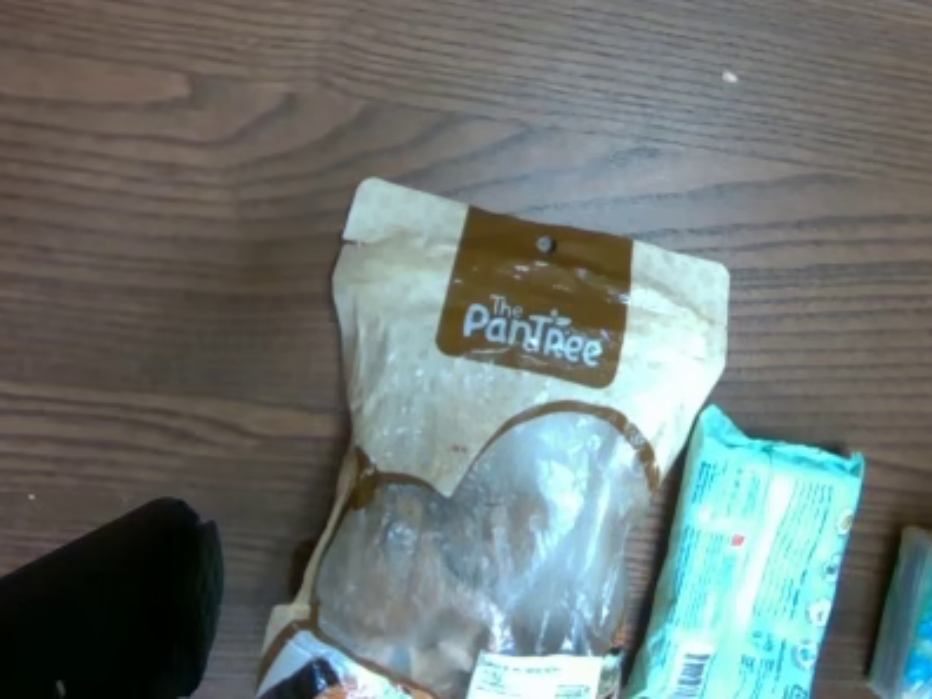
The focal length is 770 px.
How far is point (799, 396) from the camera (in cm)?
33.5
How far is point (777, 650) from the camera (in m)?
0.311
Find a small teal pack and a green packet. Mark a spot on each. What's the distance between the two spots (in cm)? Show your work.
Small teal pack: pixel (930, 620), depth ~ 32.2 cm
Green packet: pixel (768, 507), depth ~ 30.4 cm
Difference in the image plane ~ 9.2 cm
Depth difference = 32.2 - 30.4 = 1.8 cm
Distance = sqrt(difference in the image plane**2 + depth difference**2) = sqrt(9.2**2 + 1.8**2) = 9.4 cm
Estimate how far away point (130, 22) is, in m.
0.288
